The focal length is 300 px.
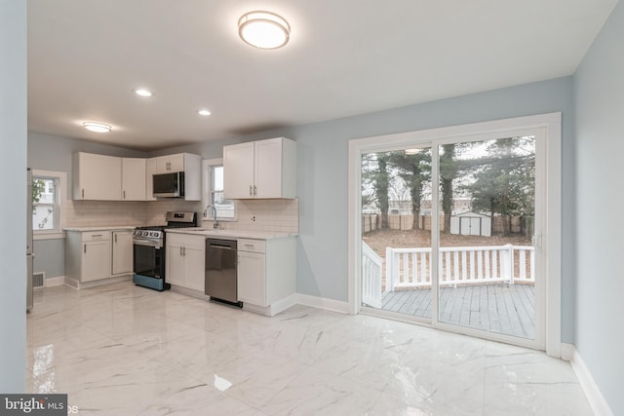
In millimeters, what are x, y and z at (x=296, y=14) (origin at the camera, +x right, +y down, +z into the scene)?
(-92, -1180, 1815)

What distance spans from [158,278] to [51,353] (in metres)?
2.07

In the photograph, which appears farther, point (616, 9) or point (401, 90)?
point (401, 90)

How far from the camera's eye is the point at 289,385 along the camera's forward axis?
2.20m

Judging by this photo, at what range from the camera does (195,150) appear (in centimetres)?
533

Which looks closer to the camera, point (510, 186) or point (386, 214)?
point (510, 186)

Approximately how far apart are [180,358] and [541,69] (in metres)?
3.91

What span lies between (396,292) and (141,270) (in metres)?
4.03

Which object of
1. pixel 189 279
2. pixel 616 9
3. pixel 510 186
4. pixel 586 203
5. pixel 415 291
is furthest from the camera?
pixel 189 279

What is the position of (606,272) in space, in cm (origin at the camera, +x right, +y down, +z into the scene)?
(187, 41, 189)

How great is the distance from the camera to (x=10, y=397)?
0.76 meters

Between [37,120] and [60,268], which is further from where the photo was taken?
[60,268]

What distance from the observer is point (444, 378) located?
2289 millimetres

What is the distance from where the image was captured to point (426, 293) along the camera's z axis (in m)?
3.41

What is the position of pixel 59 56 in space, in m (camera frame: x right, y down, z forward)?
(-1.94, -1.17, 2.30)

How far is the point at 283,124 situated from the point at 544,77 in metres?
2.85

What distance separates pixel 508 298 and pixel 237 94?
3449 mm

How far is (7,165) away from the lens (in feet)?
2.32

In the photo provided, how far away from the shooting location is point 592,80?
2119mm

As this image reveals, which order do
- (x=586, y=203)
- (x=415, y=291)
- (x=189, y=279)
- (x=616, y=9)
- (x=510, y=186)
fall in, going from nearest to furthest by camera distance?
1. (x=616, y=9)
2. (x=586, y=203)
3. (x=510, y=186)
4. (x=415, y=291)
5. (x=189, y=279)

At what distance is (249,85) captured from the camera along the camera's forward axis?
286 cm

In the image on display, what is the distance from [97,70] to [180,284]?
3046 millimetres

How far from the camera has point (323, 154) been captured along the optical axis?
3.96 metres
